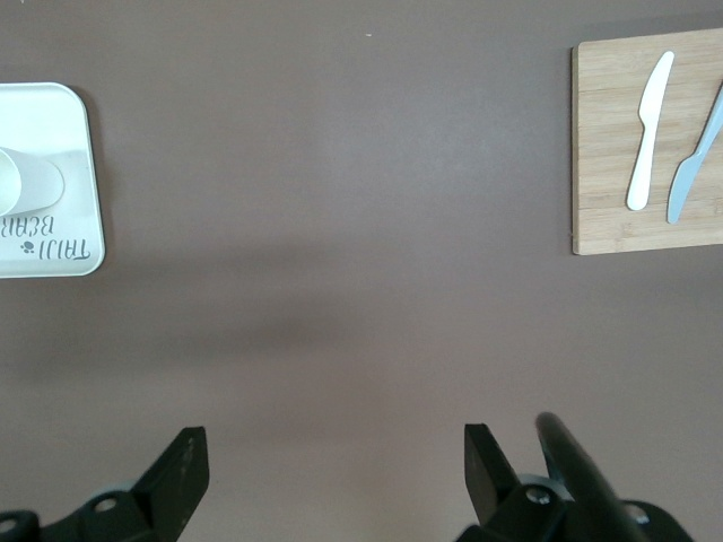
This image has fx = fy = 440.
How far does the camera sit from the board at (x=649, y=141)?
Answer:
49.2 centimetres
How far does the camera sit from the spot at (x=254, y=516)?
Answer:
59.7 centimetres
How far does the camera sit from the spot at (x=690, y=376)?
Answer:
56.3 centimetres
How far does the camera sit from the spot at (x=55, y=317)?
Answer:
54.6 centimetres
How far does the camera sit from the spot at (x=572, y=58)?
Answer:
48.9 centimetres
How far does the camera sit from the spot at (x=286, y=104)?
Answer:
50.1 centimetres
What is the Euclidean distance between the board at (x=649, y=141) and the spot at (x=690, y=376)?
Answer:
31.0 centimetres
